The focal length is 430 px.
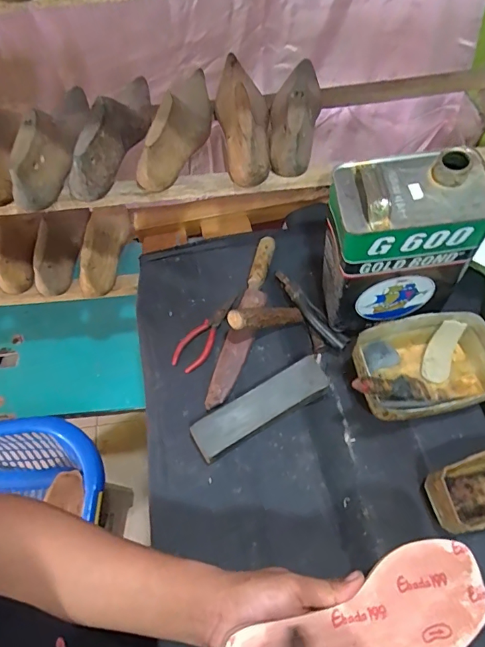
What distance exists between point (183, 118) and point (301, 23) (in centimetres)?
52.1

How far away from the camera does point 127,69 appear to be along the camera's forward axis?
0.896 meters

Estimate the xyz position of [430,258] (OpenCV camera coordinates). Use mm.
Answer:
(219, -75, 500)

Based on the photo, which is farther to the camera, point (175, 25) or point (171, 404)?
point (175, 25)

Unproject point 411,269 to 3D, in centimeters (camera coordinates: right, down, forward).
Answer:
(20.4, -6.5, 51.7)

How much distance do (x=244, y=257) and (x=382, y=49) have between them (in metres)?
0.579

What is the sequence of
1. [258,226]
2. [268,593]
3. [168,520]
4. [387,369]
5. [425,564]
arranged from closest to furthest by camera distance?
[268,593] → [425,564] → [168,520] → [387,369] → [258,226]

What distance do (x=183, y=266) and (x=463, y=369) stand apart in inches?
18.24

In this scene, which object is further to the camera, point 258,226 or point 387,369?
point 258,226

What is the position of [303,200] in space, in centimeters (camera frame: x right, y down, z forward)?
(11.1, -22.5, 78.6)

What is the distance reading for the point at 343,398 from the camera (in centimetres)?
64.8

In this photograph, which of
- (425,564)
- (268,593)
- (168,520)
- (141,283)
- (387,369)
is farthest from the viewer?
(141,283)

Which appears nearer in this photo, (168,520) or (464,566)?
(464,566)

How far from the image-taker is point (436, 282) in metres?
0.559

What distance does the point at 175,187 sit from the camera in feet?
1.895

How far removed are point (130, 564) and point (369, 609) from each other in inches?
8.11

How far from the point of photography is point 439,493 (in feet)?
1.621

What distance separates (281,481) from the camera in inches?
21.98

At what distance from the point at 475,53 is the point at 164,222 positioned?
0.678 m

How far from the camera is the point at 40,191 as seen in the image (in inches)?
21.06

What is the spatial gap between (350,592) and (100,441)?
53.13 inches

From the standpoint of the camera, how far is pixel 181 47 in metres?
0.885

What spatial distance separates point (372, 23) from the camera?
2.902 feet
